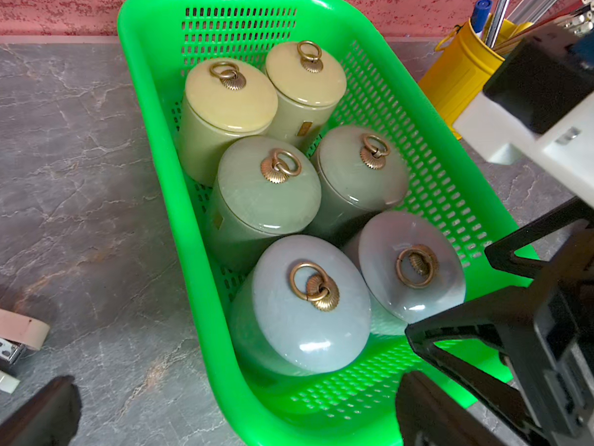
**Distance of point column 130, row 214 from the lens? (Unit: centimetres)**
around 28.4 cm

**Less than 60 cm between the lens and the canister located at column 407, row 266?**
yes

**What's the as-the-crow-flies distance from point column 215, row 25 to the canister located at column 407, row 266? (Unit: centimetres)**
around 28.7 cm

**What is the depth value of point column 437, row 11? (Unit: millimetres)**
around 618 mm

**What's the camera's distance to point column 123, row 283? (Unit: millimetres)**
around 258 mm

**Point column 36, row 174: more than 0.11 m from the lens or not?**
yes

